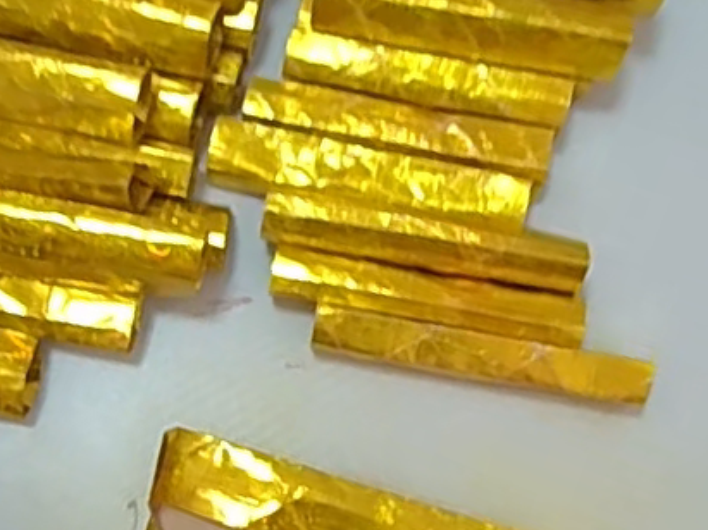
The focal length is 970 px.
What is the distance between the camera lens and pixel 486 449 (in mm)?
341

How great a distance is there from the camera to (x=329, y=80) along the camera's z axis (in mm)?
362

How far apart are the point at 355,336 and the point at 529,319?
0.059 m

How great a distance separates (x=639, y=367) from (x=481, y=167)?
88 mm

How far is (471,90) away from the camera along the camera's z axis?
0.362m

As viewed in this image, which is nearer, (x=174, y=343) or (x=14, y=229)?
(x=14, y=229)

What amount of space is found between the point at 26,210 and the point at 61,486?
0.326 ft

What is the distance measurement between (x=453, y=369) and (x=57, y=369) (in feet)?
0.461

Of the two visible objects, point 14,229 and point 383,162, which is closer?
point 14,229

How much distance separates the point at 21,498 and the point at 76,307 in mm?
72

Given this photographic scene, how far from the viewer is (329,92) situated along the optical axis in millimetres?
362

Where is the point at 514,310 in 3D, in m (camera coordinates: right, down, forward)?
(0.054, 0.016, 0.340)

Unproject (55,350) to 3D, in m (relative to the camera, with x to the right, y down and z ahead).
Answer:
(-0.108, 0.031, 0.340)

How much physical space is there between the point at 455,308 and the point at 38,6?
0.611 ft

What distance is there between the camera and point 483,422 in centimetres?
34.3

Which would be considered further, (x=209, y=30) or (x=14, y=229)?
(x=209, y=30)

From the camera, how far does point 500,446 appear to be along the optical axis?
34.2cm

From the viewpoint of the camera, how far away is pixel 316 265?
0.342m

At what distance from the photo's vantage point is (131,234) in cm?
31.7

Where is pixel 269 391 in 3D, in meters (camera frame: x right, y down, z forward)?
(-0.030, 0.046, 0.345)

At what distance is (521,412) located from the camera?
1.129 ft
